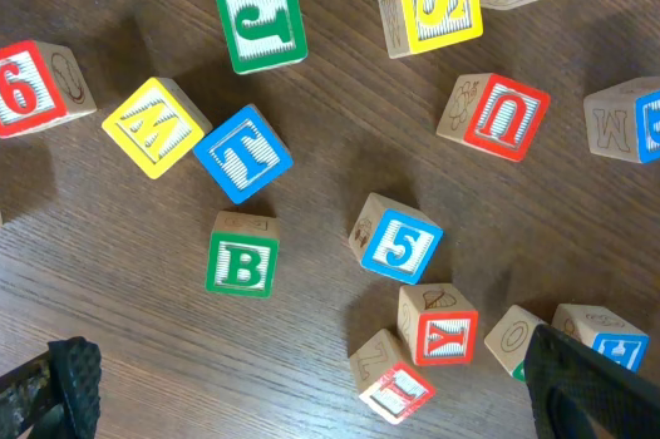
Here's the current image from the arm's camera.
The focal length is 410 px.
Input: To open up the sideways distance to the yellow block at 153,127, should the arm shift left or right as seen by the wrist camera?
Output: right
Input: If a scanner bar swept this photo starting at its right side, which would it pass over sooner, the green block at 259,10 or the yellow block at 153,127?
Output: the green block
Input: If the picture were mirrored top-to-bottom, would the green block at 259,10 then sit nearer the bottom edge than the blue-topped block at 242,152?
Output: yes
